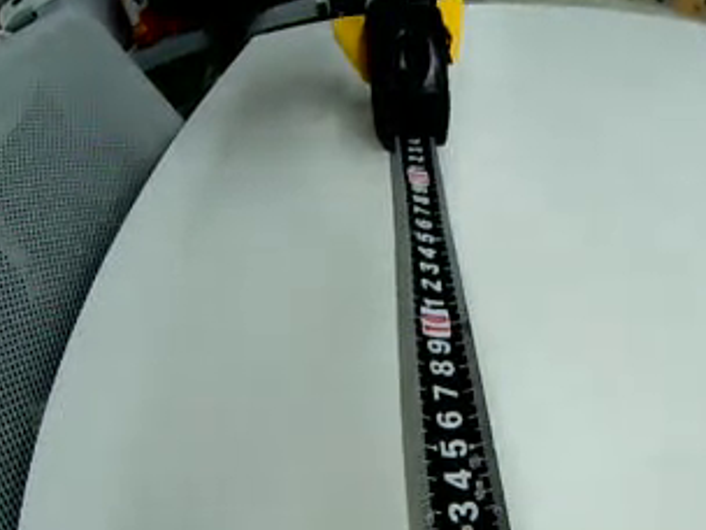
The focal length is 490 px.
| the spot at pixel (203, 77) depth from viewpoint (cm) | 151.0 |
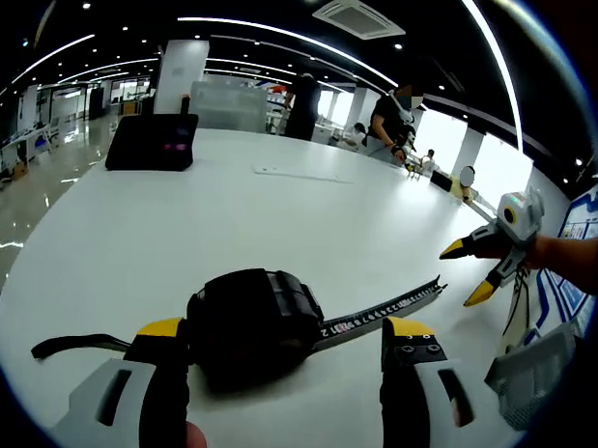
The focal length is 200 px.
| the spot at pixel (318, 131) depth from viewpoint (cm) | 321.5 |
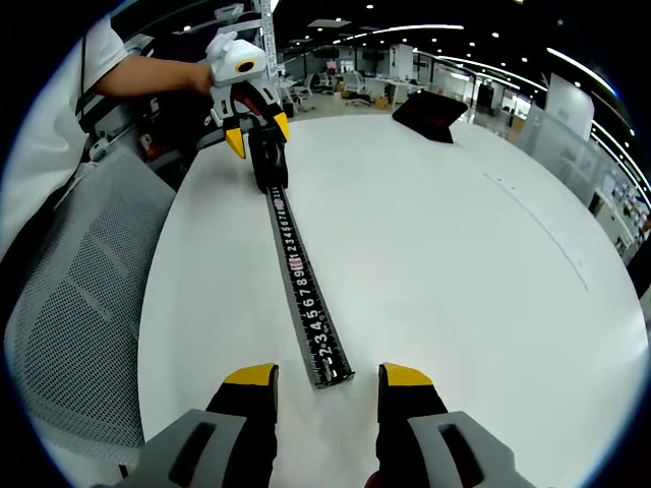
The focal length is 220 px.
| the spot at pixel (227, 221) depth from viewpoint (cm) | 23.9 |
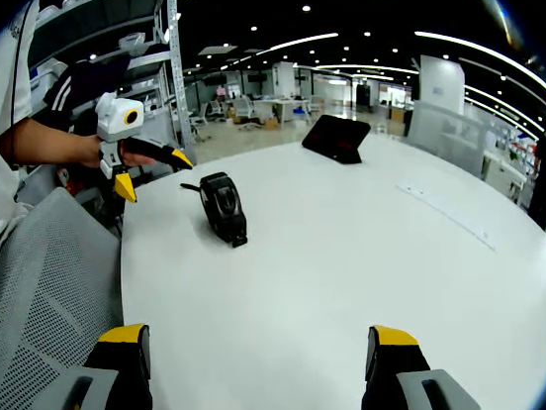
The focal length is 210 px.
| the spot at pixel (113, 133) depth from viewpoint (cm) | 24.3 |
